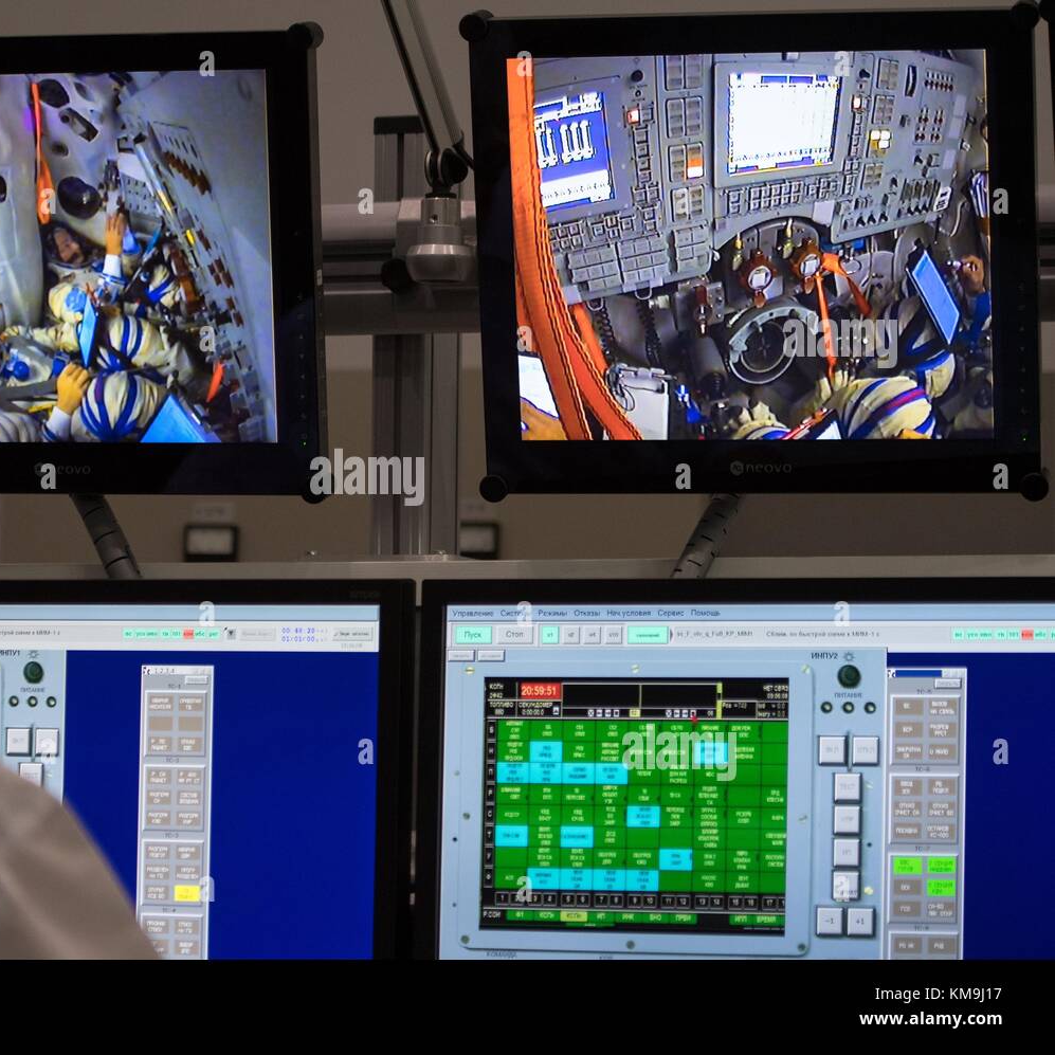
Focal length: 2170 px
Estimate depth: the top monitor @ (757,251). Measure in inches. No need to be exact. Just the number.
67
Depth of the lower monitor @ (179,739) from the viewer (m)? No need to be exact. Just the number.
1.68
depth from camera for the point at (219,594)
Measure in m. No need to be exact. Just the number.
1.69
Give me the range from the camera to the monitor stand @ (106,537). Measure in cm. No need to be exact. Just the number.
180
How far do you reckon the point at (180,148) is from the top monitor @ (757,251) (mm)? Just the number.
468
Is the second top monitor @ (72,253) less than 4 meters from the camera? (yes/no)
Yes.
